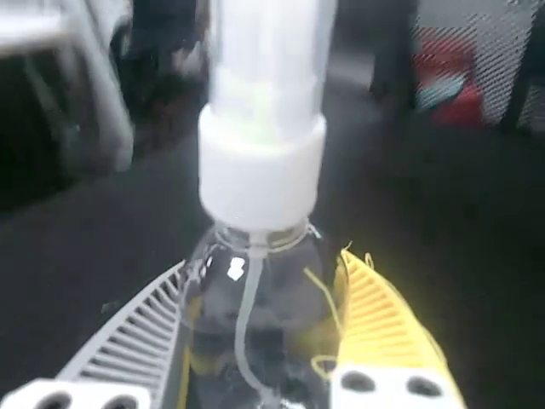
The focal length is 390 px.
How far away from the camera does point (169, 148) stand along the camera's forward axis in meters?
0.411

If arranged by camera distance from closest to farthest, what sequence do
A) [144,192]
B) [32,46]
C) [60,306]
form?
[60,306] → [144,192] → [32,46]

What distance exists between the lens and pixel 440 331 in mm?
199

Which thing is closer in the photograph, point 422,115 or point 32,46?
point 422,115

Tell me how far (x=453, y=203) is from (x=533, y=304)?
0.097m

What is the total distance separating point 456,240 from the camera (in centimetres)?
25.4

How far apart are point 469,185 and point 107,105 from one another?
151.9cm

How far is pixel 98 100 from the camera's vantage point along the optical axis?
153.2 centimetres

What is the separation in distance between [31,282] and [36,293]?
13mm

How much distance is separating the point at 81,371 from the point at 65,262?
0.216 meters

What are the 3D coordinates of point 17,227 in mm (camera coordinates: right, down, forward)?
(-196, 23, 311)

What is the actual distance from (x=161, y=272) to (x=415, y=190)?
0.658 feet

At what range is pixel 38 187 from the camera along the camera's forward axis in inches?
52.31

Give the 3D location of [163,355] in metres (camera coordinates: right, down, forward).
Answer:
(-0.023, 0.036, 0.089)

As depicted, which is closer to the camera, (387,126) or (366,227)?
(366,227)

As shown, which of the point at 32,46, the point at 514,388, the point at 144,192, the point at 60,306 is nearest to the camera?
the point at 514,388

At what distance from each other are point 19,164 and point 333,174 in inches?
50.30

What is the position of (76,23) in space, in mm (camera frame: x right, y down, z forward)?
(-671, -632, 1396)

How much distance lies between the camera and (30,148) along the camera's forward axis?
4.159 ft

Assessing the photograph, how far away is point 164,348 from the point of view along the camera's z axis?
0.297 ft

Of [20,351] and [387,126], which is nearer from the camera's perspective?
[20,351]

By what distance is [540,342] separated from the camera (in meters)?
0.188

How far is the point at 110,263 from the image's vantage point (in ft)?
0.870
